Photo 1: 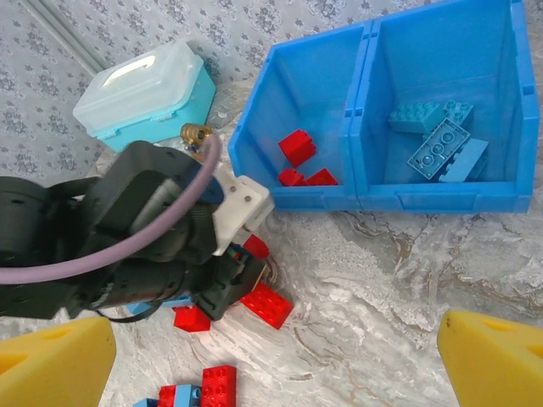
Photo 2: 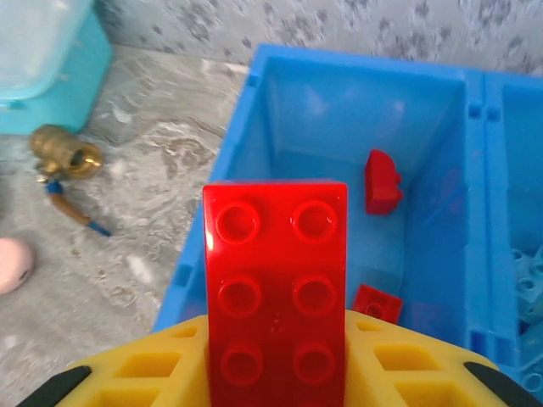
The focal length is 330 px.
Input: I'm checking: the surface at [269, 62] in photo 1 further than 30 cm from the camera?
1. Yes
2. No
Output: 1
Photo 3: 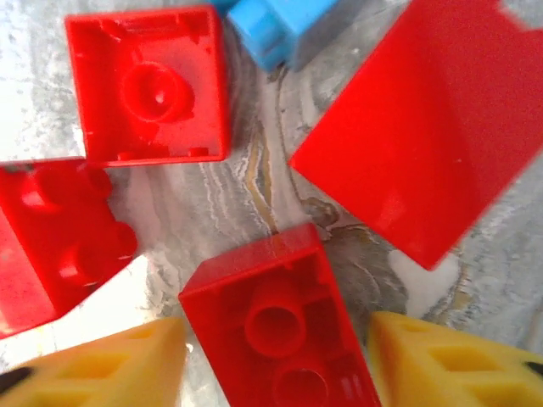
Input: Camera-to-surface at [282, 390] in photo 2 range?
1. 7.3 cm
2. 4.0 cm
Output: 1
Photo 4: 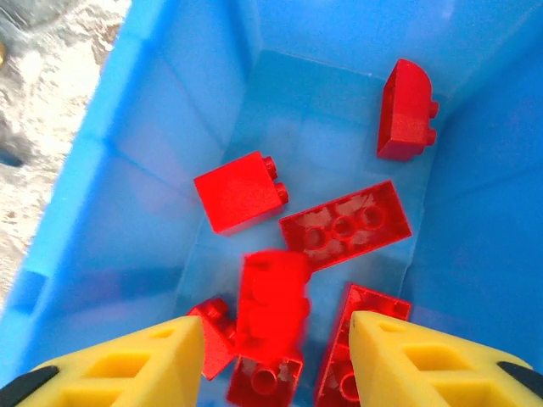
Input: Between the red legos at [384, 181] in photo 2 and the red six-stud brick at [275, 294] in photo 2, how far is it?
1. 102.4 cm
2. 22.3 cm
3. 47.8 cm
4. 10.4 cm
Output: 2
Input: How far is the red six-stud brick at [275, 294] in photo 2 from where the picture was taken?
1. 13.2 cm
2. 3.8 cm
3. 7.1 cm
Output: 3
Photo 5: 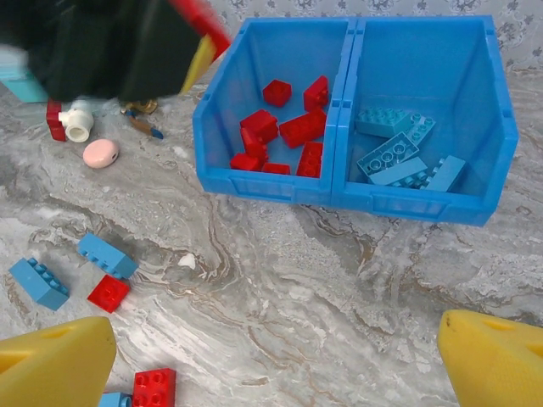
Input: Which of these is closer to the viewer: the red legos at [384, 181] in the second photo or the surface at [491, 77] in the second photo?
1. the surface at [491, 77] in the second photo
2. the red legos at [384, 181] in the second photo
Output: 1
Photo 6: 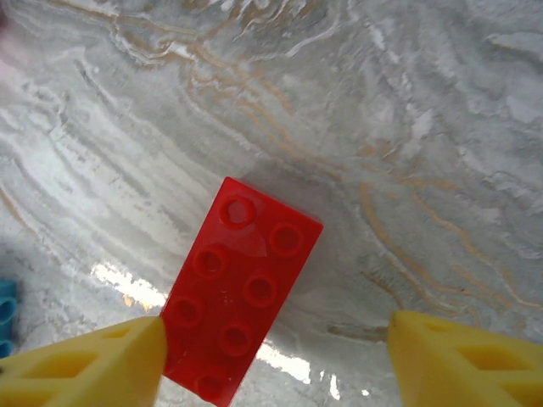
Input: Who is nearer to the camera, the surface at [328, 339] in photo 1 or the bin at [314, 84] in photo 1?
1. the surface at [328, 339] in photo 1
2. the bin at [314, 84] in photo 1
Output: 1
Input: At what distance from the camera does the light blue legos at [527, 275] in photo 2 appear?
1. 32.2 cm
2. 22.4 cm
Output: 2
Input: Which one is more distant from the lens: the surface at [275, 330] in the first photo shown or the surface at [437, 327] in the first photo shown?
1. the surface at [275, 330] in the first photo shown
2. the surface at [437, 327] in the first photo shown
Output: 1
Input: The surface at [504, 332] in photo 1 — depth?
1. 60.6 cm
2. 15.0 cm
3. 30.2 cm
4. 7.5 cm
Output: 4
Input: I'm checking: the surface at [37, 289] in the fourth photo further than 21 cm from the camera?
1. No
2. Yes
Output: 1
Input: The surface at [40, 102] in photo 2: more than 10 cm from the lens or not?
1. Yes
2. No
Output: 1
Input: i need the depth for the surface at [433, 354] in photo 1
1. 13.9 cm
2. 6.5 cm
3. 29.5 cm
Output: 3
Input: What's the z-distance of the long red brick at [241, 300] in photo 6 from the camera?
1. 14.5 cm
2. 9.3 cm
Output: 2
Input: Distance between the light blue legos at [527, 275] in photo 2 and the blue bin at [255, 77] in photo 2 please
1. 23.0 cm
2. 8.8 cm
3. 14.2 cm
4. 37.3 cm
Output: 1
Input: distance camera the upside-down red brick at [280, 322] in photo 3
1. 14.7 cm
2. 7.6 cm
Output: 2
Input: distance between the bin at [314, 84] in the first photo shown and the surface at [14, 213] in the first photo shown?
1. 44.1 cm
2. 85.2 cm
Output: 1
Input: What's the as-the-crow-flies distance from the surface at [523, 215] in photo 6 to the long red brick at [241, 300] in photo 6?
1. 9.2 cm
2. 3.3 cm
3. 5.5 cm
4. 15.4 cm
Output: 1
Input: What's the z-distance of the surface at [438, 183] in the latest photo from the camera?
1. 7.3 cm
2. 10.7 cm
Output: 2
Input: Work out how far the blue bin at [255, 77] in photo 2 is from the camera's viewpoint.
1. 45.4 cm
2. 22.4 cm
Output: 2
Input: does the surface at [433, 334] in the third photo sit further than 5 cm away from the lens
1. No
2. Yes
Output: 2
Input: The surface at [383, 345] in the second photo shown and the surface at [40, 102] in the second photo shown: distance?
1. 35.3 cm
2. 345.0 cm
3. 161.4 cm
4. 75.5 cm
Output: 1
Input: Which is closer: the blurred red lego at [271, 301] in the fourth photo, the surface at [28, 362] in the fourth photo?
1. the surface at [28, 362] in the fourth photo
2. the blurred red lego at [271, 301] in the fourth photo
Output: 1
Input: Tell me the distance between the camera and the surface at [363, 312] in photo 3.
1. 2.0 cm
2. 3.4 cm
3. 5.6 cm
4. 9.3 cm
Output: 4
